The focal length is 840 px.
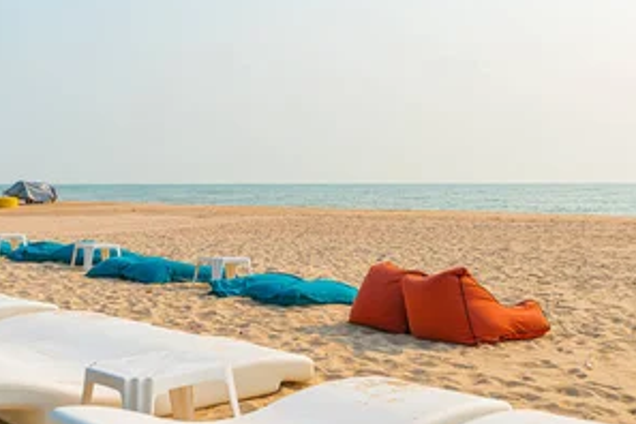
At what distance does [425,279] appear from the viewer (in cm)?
613

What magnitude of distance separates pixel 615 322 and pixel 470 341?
1571mm

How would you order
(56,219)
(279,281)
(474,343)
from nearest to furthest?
(474,343) < (279,281) < (56,219)

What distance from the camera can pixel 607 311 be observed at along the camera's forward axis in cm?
702

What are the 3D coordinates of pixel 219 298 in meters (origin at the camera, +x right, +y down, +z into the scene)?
(-0.90, 0.80, 7.70)

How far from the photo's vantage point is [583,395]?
14.1 ft

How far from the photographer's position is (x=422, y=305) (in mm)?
5896

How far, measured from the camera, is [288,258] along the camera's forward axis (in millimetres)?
12098

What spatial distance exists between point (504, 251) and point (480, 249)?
0.54m

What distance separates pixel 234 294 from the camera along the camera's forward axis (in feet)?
25.7

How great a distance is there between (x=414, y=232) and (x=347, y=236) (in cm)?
213

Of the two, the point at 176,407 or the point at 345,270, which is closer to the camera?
the point at 176,407

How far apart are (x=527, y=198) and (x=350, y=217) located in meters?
38.9

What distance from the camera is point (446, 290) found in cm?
579

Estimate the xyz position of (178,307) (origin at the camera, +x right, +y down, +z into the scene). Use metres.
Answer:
(-1.18, 0.82, 7.21)

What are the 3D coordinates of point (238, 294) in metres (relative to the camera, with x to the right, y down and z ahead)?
(-0.73, 0.77, 7.83)

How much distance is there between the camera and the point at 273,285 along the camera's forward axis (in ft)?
24.7

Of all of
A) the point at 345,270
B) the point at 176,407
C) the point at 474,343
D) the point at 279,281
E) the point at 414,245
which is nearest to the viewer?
the point at 176,407

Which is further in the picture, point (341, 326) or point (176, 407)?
point (341, 326)

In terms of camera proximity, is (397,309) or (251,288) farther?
(251,288)

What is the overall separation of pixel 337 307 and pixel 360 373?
2.56m

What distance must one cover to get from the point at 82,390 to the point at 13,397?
316 millimetres

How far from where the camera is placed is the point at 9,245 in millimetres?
12085
